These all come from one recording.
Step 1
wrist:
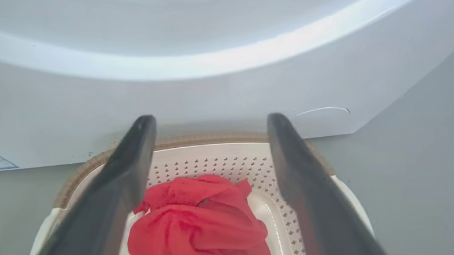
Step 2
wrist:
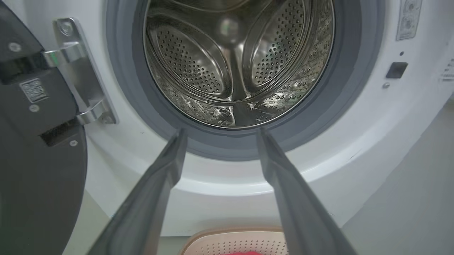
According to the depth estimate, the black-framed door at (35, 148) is 6.9 inches from the camera.
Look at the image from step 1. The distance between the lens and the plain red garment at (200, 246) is 13.7 inches.
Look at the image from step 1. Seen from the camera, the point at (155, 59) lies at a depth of 10.8 inches.
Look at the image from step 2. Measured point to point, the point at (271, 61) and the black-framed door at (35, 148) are 25.4 inches apart.
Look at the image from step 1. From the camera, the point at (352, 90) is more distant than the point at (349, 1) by 4.5 inches.
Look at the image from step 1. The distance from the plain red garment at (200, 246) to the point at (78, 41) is 10.3 inches.
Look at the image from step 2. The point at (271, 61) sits 25.1 inches from the camera.
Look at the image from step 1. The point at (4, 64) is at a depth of 8.9 inches.
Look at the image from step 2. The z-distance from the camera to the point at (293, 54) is 24.2 inches.
